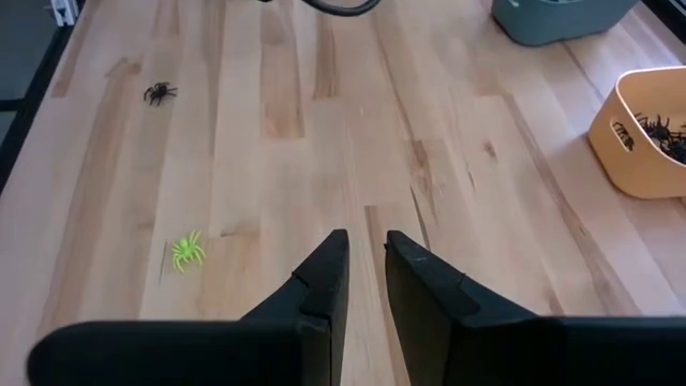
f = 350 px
<question>How far from the camera would you say the orange tray at (x=643, y=135) is? (in mm)</question>
<answer>About 261 mm.</answer>
<question>Tell me the distance from the viewpoint to point (x=184, y=276). (in mm)</question>
<answer>About 268 mm from the camera.</answer>
<question>Quick one: depth of point (x=679, y=236)? (in mm)</question>
<answer>Estimated at 281 mm.</answer>
<question>What's the depth of point (x=597, y=116) in this frame? (in mm)</question>
<answer>315 mm, roughly.</answer>
